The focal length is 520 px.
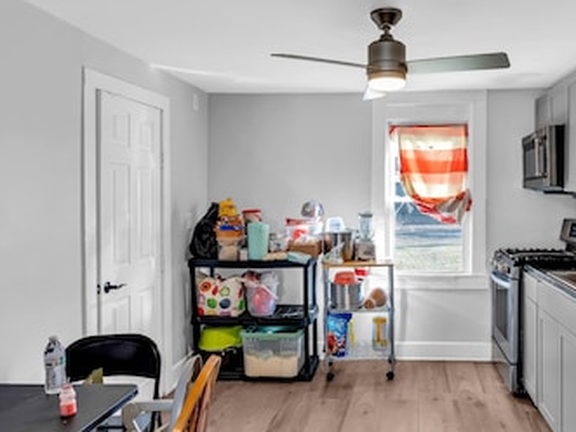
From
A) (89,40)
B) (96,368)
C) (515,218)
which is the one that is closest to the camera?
(96,368)

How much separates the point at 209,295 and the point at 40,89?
1.99 meters

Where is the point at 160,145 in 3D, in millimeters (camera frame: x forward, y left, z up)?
(3886, 851, 496)

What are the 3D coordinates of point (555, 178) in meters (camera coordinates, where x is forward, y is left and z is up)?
(3.37, -1.86, 0.26)

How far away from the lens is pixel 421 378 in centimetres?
394

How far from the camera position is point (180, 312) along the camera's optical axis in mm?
4275

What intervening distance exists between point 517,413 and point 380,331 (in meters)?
1.29

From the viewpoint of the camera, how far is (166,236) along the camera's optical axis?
3.97 meters

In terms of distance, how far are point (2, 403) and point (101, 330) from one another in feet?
3.73

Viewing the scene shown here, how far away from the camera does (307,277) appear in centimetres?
417

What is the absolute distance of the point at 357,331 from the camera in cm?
433

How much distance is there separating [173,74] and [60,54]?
116cm

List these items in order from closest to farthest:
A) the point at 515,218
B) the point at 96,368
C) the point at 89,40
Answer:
the point at 96,368 → the point at 89,40 → the point at 515,218

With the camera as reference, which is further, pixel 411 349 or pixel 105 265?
pixel 411 349

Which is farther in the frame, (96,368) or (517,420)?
(517,420)

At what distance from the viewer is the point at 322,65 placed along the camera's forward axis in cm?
345

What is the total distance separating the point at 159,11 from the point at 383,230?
2.52 metres

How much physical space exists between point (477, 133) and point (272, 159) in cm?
177

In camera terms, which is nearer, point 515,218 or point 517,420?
point 517,420

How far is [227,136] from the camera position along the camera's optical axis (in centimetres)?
468

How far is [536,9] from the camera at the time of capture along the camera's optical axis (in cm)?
230

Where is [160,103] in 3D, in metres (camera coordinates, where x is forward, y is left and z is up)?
(3.84, 0.84, 0.78)

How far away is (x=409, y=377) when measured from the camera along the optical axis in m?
4.00
